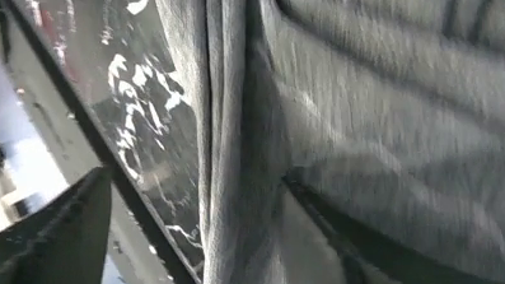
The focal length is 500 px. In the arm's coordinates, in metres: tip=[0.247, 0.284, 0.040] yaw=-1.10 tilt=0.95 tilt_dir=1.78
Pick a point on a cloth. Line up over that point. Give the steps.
Cloth: at (377, 10)
Spot straight below the gripper: (207, 172)
Gap right in the picture ~ 0.035 m
Gap up in the picture ~ 0.063 m
Picture right, in the arm's axes = (cos(yaw), sin(yaw)) = (cos(-1.10), sin(-1.10)) = (0.454, -0.891)
Picture up, in the arm's axes = (-sin(yaw), cos(yaw)) = (0.891, 0.454)
Move = gap right * picture right + gap up * picture up = 0.035 * (0.454, -0.891) + 0.063 * (0.891, 0.454) = (0.072, -0.003) m
Goal = tip + move = (0.247, 0.284) + (0.072, -0.003) = (0.319, 0.281) m
Distance to move = sqrt(0.072**2 + (-0.003)**2) = 0.072 m
Lined up to begin with (within 0.02 m)? 0.072 >= 0.02, so no
